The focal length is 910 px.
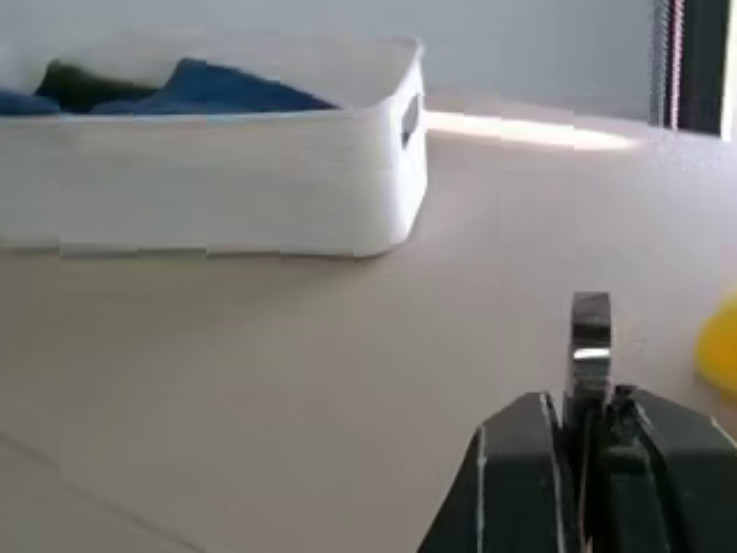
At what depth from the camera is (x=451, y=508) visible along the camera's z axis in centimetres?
7.0

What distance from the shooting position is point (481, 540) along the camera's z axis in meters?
0.07

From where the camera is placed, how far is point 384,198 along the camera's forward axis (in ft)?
1.56

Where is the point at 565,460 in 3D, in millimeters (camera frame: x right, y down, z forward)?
(17, 16, 77)

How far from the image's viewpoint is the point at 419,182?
54.2 centimetres

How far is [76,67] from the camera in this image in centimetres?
57.5

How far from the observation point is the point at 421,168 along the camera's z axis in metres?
0.56

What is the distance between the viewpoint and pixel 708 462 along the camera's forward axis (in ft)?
0.23

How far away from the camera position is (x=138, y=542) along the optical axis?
1.084 feet

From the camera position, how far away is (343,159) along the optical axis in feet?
1.51
